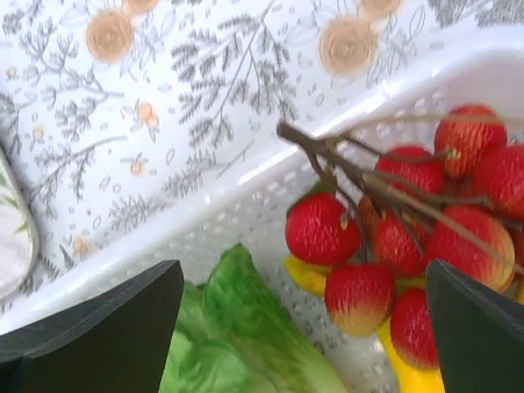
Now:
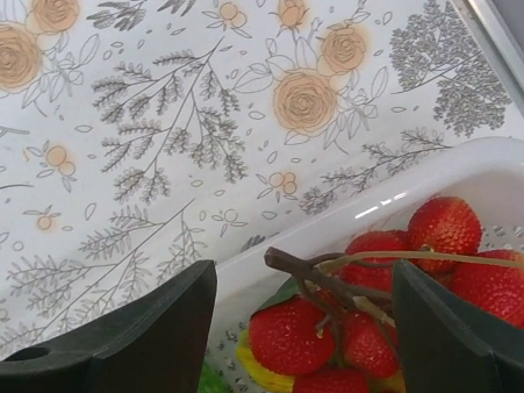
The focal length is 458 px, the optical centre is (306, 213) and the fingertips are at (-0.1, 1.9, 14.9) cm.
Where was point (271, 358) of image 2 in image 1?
[301, 248]
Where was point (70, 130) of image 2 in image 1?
[154, 90]
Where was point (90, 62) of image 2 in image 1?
[169, 33]
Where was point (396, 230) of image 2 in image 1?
[424, 145]
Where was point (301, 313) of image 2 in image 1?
[327, 205]
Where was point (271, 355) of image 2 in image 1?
[301, 245]
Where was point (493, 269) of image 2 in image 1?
[506, 154]
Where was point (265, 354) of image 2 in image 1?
[296, 244]
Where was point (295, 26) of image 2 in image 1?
out of view
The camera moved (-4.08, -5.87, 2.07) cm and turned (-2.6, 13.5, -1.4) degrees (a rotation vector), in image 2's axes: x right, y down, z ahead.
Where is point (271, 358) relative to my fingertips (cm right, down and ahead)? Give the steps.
Match in image 1: (301, 248)
Lens distortion: small
Without the rotation = (301, 248) rotated by (2.6, -13.5, 1.4) degrees = (190, 226)
Parallax in y = 226 - 358 = -132 px
Pixels from centre = 226 - 213 = 13 px
Depth = (focal length × move down - pixels from centre × move ahead) / parallax = (458 × (-5.87) - 13 × 2.07) / (-132) = (-2688.46 - 26.91) / (-132) = -2715.37 / (-132) = 20.6 cm
Right of the camera = (x - centre x) × depth / focal length = (271 - 306) × 20.6 / 458 = -1.6 cm
Down from the camera = (y - centre y) × depth / focal length = (358 - 213) × 20.6 / 458 = 6.5 cm
Offset = (right, down, depth) - fingertips = (-1.6, 6.5, 20.6) - (-0.1, 1.9, 14.9) = (-1.5, 4.6, 5.7) cm
Would the fingertips close on that exact spot? no
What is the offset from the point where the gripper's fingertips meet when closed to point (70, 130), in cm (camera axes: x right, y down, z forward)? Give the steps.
Match in image 1: (154, 90)
Lens distortion: small
Without the rotation = (154, 90) rotated by (2.6, -13.5, 1.4) degrees = (22, 46)
Parallax in y = 46 - 130 = -84 px
Pixels from centre = 46 - 213 = -167 px
Depth = (focal length × move down - pixels from centre × move ahead) / parallax = (458 × (-5.87) - (-167) × 2.07) / (-84) = (-2688.46 - (-345.69)) / (-84) = -2342.77 / (-84) = 27.9 cm
Right of the camera = (x - centre x) × depth / focal length = (70 - 306) × 27.9 / 458 = -14.4 cm
Down from the camera = (y - centre y) × depth / focal length = (130 - 213) × 27.9 / 458 = -5.1 cm
Offset = (right, down, depth) - fingertips = (-14.4, -5.1, 27.9) - (-0.1, 1.9, 14.9) = (-14.3, -7.0, 13.0) cm
Would the fingertips close on that exact spot? no
